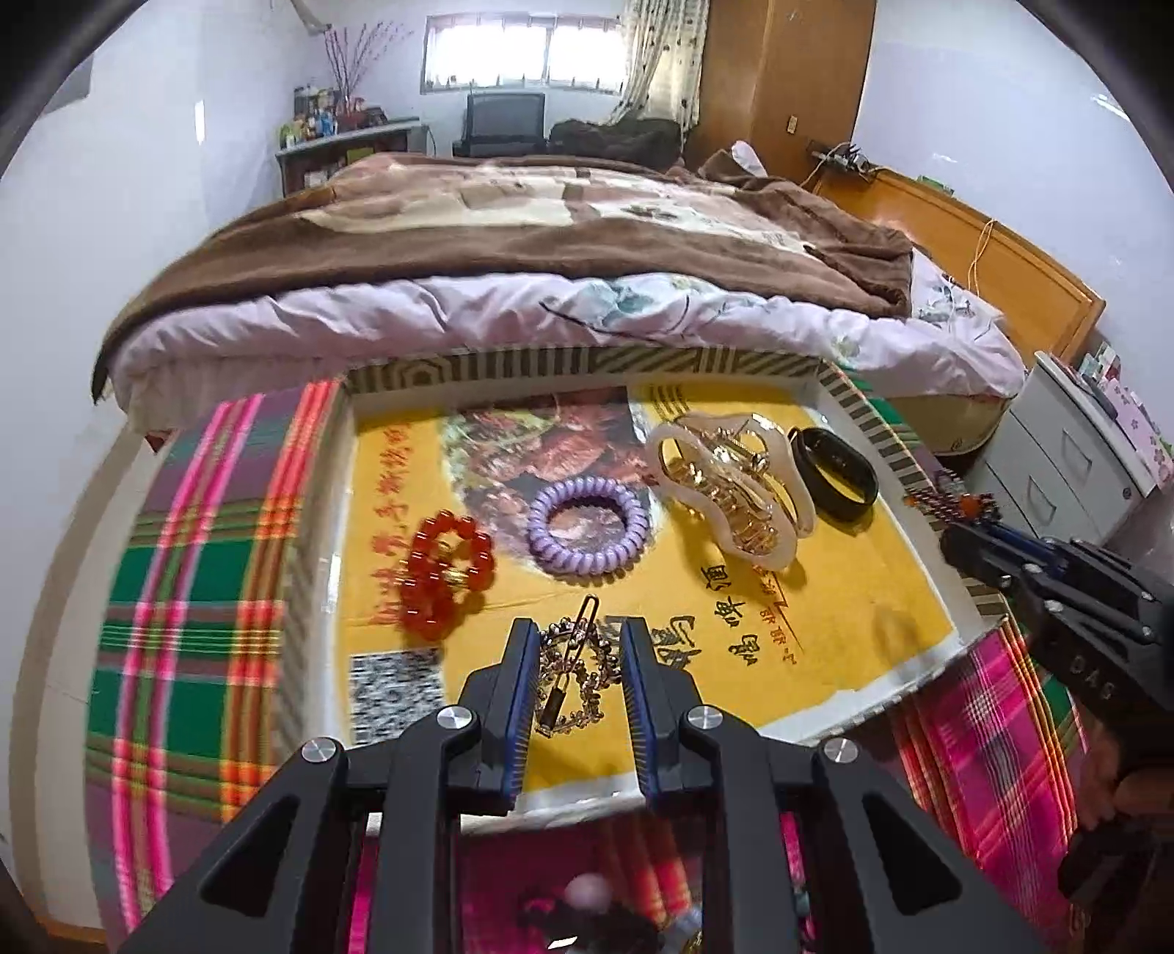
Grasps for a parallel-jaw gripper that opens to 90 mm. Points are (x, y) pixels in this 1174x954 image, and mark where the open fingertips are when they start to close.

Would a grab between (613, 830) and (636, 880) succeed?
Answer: No

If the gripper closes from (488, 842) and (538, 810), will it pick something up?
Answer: No

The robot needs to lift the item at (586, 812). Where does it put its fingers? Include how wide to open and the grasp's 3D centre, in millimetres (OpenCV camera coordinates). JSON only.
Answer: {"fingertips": [[559, 751], [562, 885]], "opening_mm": 48, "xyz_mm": [-7, 100, 123]}

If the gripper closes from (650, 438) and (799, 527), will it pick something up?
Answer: No

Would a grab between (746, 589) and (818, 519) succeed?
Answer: Yes

